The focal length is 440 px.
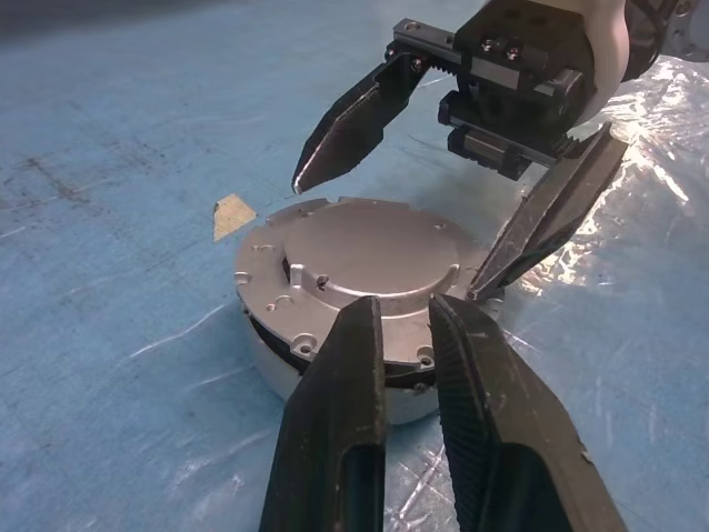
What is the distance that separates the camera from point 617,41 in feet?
0.501

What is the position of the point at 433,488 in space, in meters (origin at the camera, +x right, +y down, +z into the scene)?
(0.026, 0.074, 0.143)

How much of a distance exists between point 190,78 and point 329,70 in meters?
0.112

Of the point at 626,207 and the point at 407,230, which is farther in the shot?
the point at 626,207

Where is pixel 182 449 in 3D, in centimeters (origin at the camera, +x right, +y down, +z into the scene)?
(-5.7, 6.1, 14.5)

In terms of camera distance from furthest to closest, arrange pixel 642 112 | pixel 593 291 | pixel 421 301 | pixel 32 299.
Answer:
1. pixel 642 112
2. pixel 593 291
3. pixel 32 299
4. pixel 421 301

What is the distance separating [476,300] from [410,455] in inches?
2.33

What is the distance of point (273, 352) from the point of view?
0.443 ft

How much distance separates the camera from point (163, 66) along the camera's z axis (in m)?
0.343

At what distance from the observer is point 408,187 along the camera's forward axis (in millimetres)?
263

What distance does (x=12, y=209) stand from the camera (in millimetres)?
216

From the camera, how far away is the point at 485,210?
0.835ft

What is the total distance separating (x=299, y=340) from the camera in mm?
125

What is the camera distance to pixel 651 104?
38.9 cm

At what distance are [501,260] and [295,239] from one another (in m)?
0.068

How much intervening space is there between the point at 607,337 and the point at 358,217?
0.418ft

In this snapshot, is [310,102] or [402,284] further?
[310,102]

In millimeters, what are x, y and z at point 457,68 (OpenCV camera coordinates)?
(39, -75, 165)

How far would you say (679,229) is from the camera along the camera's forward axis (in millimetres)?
257

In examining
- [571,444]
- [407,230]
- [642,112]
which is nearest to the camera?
[571,444]

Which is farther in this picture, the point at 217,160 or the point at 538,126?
the point at 217,160

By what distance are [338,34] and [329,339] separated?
0.423 meters

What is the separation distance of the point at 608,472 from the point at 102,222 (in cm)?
24.2
